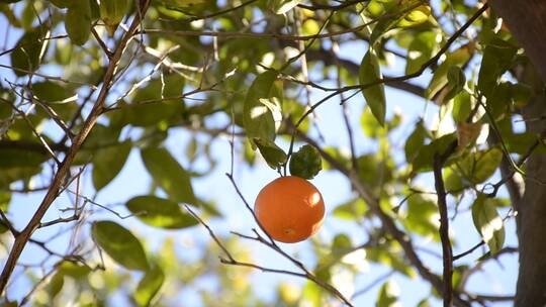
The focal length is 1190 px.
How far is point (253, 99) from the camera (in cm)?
107.2
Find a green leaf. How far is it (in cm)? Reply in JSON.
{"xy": [374, 90], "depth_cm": 114.4}
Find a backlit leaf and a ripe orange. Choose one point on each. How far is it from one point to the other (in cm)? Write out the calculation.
Backlit leaf: pixel (262, 108), depth ≈ 106.5 cm
Ripe orange: pixel (289, 209), depth ≈ 105.4 cm
Difference across the image ≈ 9.4 cm
Depth difference = 106.5 − 105.4 = 1.1 cm
Distance = √(difference across the image² + depth difference²) = √(9.4² + 1.1²) = 9.5 cm
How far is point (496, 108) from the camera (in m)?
1.167
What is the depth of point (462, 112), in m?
1.180
